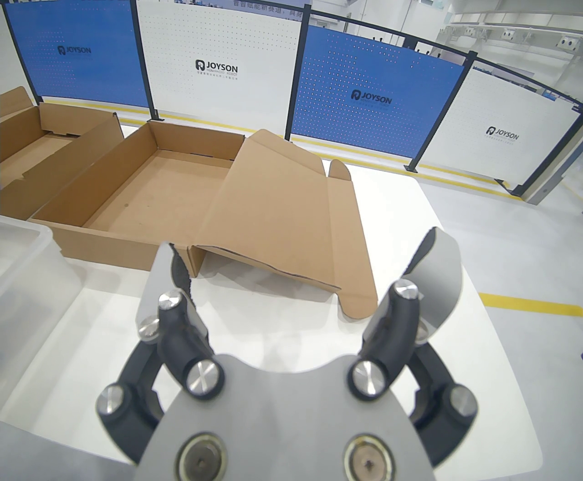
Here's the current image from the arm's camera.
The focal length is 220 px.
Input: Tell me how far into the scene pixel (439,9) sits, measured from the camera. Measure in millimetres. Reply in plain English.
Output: Pixel (439,9) appears at a camera distance of 2183 mm.
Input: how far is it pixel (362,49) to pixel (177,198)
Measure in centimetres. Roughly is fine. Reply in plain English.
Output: distance from pixel (362,49) to pixel (177,198) is roughly 221 cm
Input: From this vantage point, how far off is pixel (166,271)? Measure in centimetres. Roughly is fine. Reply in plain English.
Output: From the lens, pixel (166,271) is about 10 cm away.
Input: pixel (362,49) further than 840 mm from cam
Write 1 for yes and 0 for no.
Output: 1
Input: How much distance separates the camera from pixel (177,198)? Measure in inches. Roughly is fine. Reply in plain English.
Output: The distance from the camera to pixel (177,198) is 16 in.
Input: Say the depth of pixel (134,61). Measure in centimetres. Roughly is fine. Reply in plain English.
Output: In this image, the depth of pixel (134,61) is roughly 197 cm.
